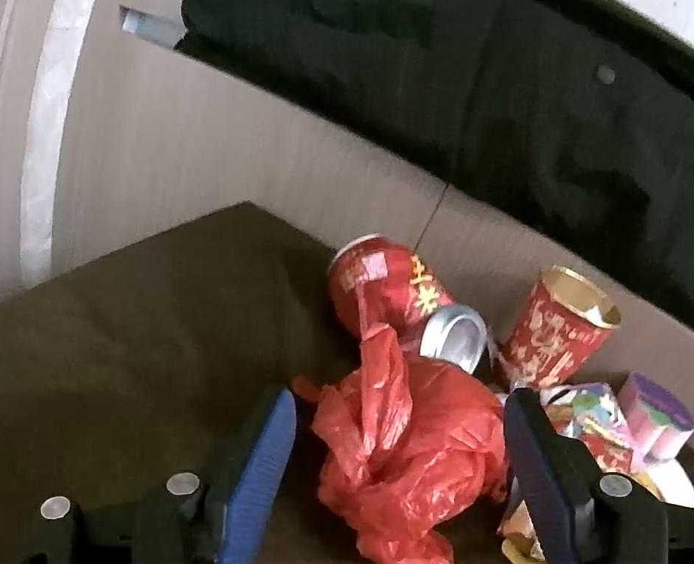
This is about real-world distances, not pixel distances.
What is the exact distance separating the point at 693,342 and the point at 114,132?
2.122 feet

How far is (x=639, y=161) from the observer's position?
0.872ft

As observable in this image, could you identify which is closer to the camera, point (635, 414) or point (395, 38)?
point (635, 414)

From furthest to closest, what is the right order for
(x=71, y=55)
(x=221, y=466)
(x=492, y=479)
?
(x=71, y=55), (x=492, y=479), (x=221, y=466)

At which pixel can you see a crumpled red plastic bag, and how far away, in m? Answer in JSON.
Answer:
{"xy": [413, 459], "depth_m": 0.154}

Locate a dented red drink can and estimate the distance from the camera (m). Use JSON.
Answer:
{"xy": [395, 293], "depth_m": 0.283}

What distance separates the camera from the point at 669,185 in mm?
262

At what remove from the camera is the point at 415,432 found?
161mm

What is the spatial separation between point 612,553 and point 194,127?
472 millimetres

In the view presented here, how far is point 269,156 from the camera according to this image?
40.6 centimetres

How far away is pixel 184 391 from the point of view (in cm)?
21.1

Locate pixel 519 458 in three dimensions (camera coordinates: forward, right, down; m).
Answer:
(0.096, 0.040, 0.042)

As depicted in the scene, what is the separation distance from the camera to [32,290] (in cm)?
21.7

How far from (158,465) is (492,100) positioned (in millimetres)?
304

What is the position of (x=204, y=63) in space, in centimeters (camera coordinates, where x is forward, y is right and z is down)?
(40.8, -14.9, -21.8)

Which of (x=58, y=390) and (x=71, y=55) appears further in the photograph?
(x=71, y=55)

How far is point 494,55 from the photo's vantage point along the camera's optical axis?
0.29 metres

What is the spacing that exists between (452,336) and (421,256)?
0.13 meters

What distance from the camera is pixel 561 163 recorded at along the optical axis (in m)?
0.29
